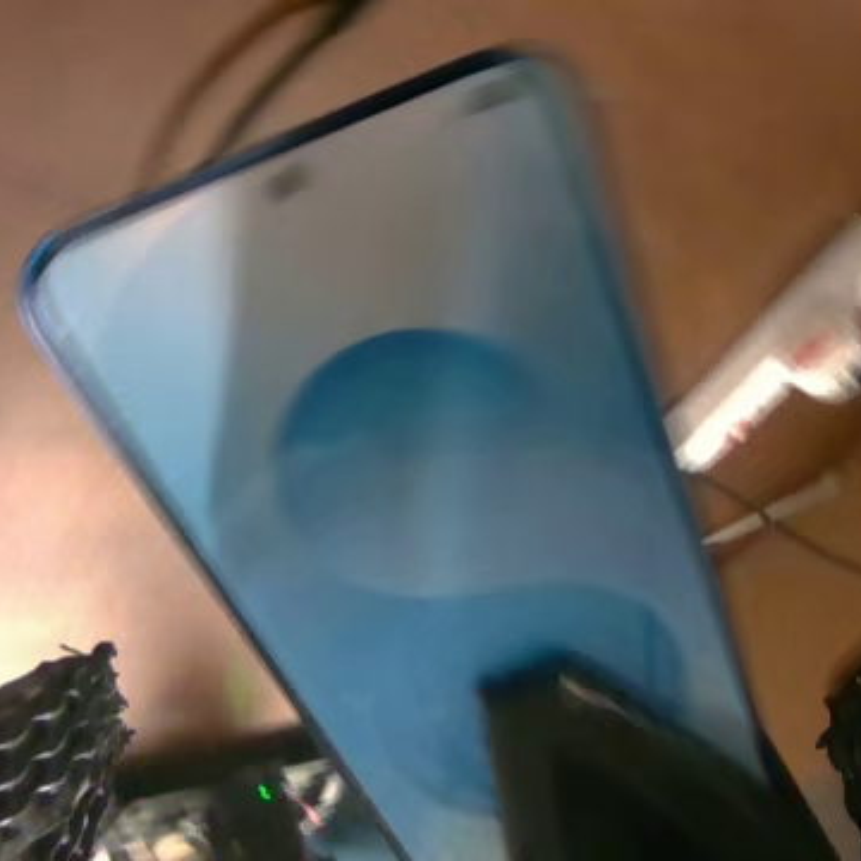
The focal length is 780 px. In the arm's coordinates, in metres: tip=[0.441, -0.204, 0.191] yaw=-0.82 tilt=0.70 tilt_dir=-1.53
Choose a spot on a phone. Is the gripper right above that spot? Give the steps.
Phone: pixel (333, 331)
Spot straight below the gripper: (355, 498)
Gap right in the picture ≈ 0.005 m, ignoring height (the point only appears left of the landing spot because of the viewpoint)
Gap up in the picture ≈ 0.023 m
Picture right, in the arm's axes = (cos(yaw), sin(yaw)) = (cos(-0.82), sin(-0.82)) = (0.682, -0.731)
Picture up, in the arm's axes = (-sin(yaw), cos(yaw)) = (0.731, 0.682)
Move = gap right × picture right + gap up × picture up = 0.005 × (0.682, -0.731) + 0.023 × (0.731, 0.682) = (0.020, 0.012) m
New position = tip + move = (0.441, -0.204) + (0.020, 0.012) = (0.461, -0.192) m
Distance to move = √(0.020² + 0.012²) = 0.023 m
Lined up (within 0.02 m)? 0.023 ≥ 0.02, so no
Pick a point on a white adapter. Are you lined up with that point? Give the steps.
White adapter: pixel (802, 350)
Spot straight below the gripper: (355, 498)
Gap right in the picture ≈ 0.337 m
Gap up in the picture ≈ -0.252 m, ignoring height (the point only appears above the landing spot because of the viewpoint)
Picture right, in the arm's axes = (cos(yaw), sin(yaw)) = (cos(-0.82), sin(-0.82)) = (0.682, -0.731)
Picture up, in the arm's axes = (-sin(yaw), cos(yaw)) = (0.731, 0.682)
Move = gap right × picture right + gap up × picture up = 0.337 × (0.682, -0.731) + (-0.252) × (0.731, 0.682) = (0.046, -0.418) m
New position = tip + move = (0.441, -0.204) + (0.046, -0.418) = (0.487, -0.622) m
Distance to move = √(0.046² + (-0.418)²) = 0.421 m
Lined up (within 0.02 m)? 0.421 ≥ 0.02, so no
